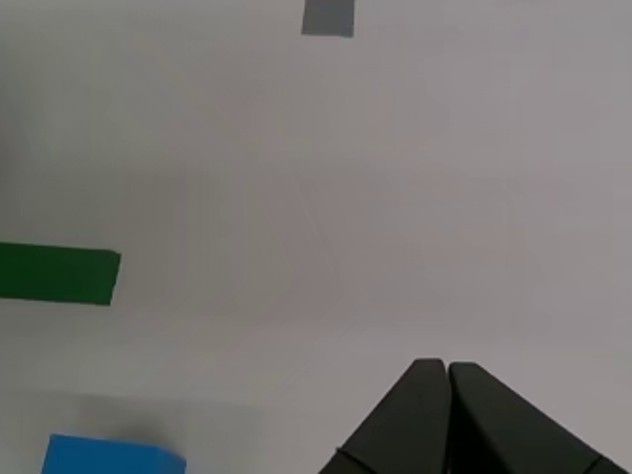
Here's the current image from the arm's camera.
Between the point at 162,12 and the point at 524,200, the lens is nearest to the point at 524,200.
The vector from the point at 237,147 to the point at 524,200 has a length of 14 cm.
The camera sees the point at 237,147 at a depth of 35 cm.
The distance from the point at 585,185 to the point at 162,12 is 23 cm.
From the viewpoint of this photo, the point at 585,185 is 33 cm away.
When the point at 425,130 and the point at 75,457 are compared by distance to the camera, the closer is the point at 75,457.
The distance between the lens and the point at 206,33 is 38 cm.
